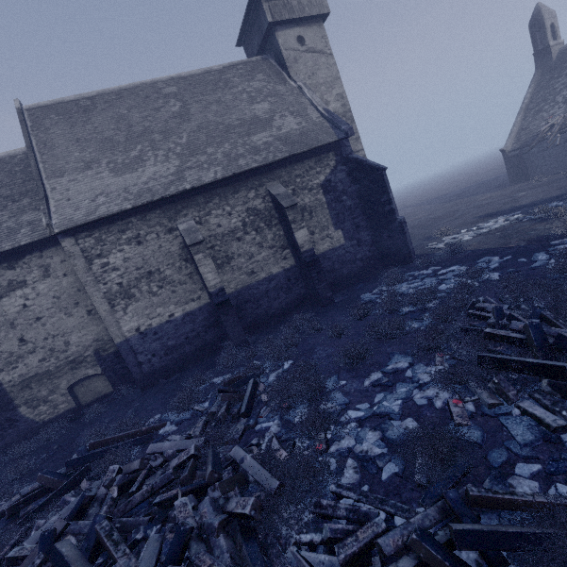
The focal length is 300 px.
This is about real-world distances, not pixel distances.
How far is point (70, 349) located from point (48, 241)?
431 centimetres

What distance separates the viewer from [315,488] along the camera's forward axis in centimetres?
453

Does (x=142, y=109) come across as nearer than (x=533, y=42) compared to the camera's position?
Yes

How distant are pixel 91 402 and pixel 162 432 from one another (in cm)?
678

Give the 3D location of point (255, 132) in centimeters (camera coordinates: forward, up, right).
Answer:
(1458, 721, -133)

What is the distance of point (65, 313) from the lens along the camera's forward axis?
12227 mm

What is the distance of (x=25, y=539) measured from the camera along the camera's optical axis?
5.73 meters

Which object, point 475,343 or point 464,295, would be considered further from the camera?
point 464,295

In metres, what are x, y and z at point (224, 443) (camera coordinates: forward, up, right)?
(6.61, -3.53, -1.30)

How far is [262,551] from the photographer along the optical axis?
3.72 m

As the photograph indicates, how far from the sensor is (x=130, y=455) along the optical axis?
7.70 metres

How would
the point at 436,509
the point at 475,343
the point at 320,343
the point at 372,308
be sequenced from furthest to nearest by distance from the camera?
the point at 372,308 > the point at 320,343 > the point at 475,343 > the point at 436,509

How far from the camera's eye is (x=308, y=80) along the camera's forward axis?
16.8m

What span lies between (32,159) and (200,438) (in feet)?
43.4

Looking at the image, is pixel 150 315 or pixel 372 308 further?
pixel 150 315

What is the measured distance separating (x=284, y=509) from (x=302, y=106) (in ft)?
55.4

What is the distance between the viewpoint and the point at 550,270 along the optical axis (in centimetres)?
815

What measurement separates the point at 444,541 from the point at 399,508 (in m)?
0.72

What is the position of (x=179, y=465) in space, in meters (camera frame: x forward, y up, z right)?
(5.97, -3.61, -2.04)

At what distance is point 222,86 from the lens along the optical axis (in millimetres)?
15851

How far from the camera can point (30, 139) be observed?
1320 cm

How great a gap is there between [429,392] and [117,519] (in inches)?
242

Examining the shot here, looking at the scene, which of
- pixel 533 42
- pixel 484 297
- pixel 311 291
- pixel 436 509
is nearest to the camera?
pixel 436 509
